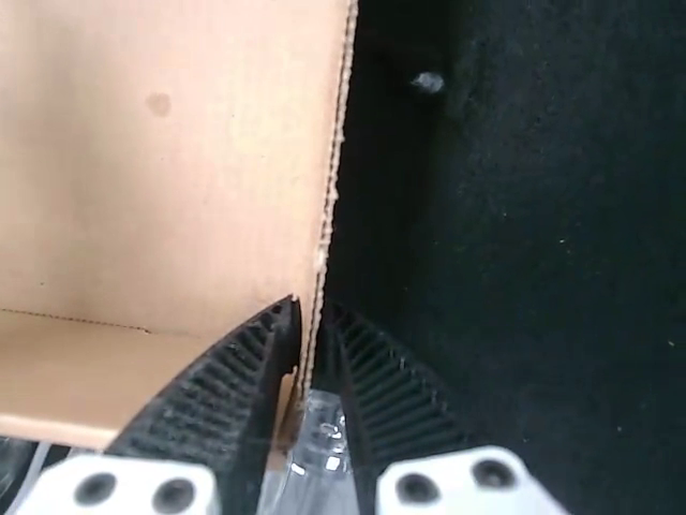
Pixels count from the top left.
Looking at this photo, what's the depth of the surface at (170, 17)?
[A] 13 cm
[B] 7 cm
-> [A] 13 cm
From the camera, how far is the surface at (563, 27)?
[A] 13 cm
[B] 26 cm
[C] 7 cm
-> [A] 13 cm
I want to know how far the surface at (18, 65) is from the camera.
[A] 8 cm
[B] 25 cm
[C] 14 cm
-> [C] 14 cm
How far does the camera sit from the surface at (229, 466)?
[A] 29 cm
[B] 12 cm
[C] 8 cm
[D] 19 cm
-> [C] 8 cm
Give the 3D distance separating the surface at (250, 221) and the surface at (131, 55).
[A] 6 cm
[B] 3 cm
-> [A] 6 cm
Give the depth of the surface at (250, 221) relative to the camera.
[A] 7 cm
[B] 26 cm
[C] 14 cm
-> [C] 14 cm
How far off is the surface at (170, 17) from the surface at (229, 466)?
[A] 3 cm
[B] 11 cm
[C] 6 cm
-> [B] 11 cm
